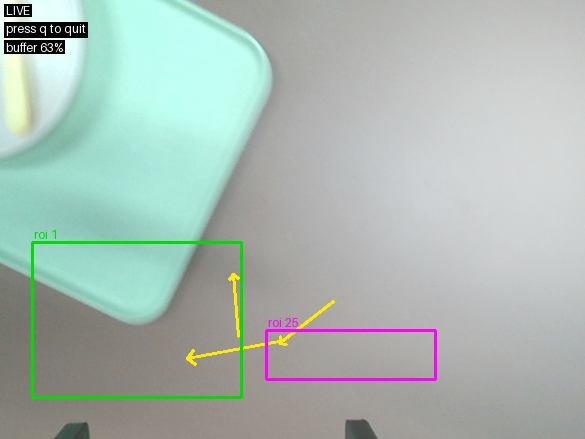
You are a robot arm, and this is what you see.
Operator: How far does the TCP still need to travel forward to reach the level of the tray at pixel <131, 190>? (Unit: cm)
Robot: About 22.4cm along the axis.
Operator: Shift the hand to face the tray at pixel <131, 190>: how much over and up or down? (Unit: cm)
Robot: 8.7cm left and 10.3cm up in the gripper frame.
